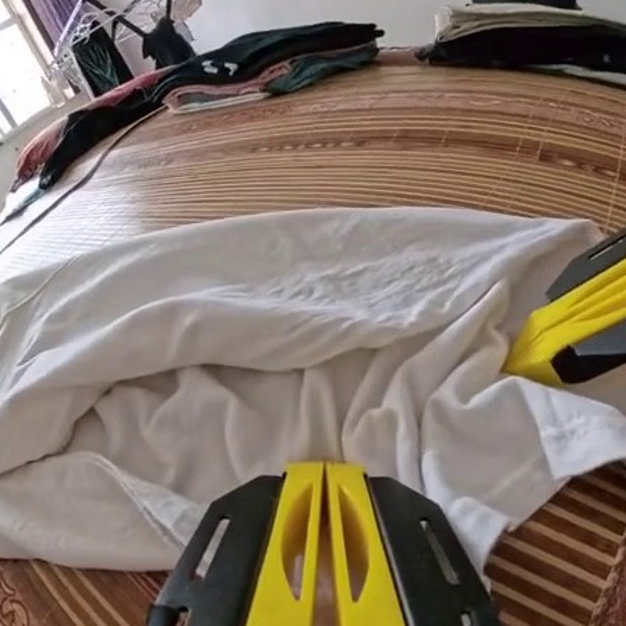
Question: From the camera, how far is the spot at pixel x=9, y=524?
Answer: 21.8 cm

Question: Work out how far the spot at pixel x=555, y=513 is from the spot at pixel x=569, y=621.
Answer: 5.2 cm

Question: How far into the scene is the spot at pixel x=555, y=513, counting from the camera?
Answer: 14.9 cm

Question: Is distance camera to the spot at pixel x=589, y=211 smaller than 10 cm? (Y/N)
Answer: N

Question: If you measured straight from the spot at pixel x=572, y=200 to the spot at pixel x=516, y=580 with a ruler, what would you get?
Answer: 30.3 cm

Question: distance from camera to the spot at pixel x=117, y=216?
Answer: 63.2 cm

